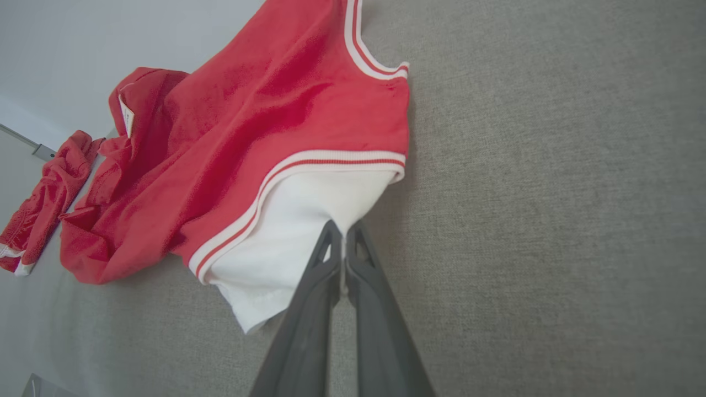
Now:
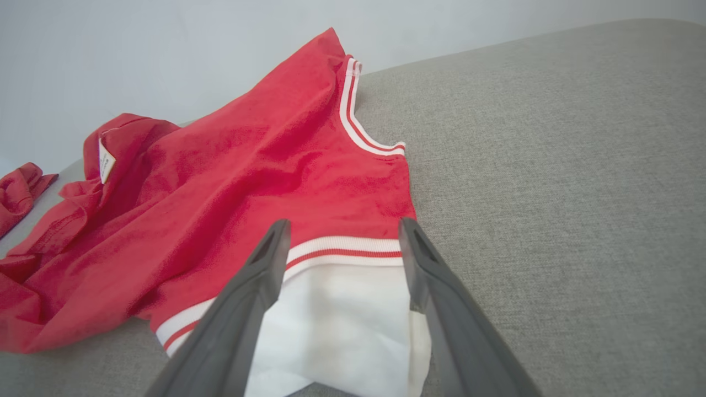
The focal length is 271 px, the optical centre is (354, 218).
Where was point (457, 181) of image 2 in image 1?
[482, 98]
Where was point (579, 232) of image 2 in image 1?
[622, 147]
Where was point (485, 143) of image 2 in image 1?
[519, 48]
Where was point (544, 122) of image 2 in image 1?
[595, 13]
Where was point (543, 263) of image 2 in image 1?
[574, 186]
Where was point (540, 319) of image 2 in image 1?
[563, 245]
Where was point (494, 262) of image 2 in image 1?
[517, 187]
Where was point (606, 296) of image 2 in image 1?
[644, 219]
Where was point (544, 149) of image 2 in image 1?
[591, 48]
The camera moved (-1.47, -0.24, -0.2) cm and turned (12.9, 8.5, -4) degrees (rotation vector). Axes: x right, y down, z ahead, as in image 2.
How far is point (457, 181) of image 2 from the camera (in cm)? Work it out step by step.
Match in image 1: (482, 98)
Lens distortion: small
Corrected for the turn = (482, 98) rotated by (-12.9, -8.5, 4) degrees = (434, 176)
Parallax in x = 434 − 457 = -23 px
Pixels from centre = 434 − 354 = 80 px
Depth = (focal length × move right − pixels from centre × move ahead) / parallax = (271 × (-1.47) − 80 × (-0.2)) / (-23) = (-398.37 − (-16)) / (-23) = -382.37 / (-23) = 16.6 cm
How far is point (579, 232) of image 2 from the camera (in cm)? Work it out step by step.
Match in image 1: (622, 147)
Lens distortion: too large to triangulate
Estimated depth ≈ 13.6 cm
